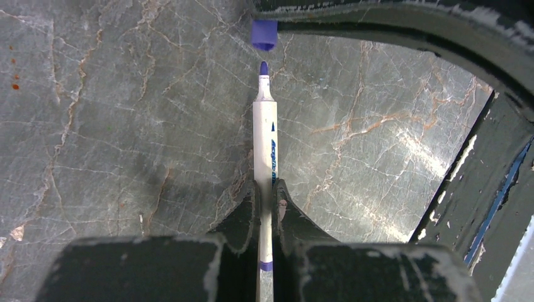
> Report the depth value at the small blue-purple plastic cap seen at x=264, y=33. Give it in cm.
13.2
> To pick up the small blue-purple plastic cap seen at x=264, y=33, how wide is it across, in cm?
1.2
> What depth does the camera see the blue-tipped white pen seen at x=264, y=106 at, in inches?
5.4
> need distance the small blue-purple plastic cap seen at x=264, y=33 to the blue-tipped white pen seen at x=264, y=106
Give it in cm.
3.5
